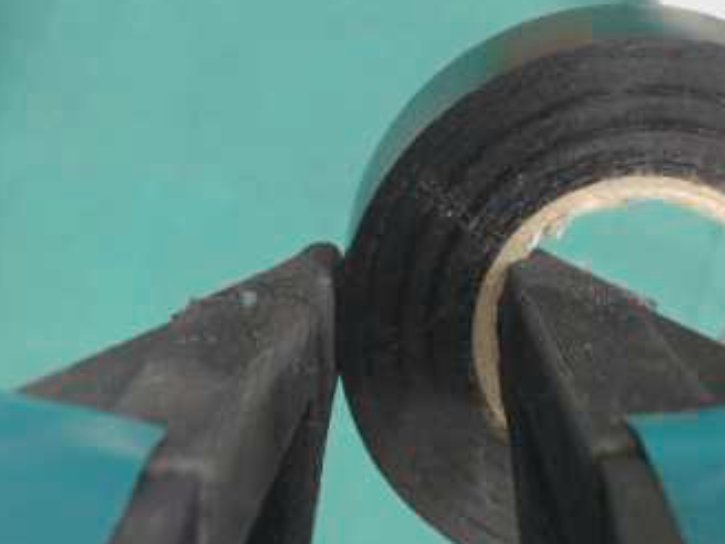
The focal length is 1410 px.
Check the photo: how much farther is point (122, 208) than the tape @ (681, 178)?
20.8 centimeters

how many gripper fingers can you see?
two fingers

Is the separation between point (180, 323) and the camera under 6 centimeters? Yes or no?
no

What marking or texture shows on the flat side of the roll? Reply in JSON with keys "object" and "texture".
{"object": "tape roll", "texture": "concentric rings"}

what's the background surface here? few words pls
plain teal-green surface

